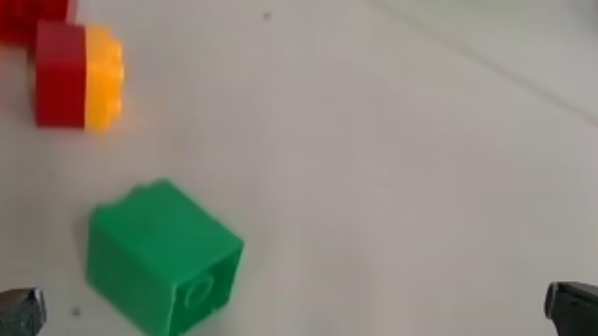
Prompt: open gripper how much for the block?
Response: 5.0 centimetres

Prompt: Estimate how far from the lens the block is.
Response: 22.4 centimetres

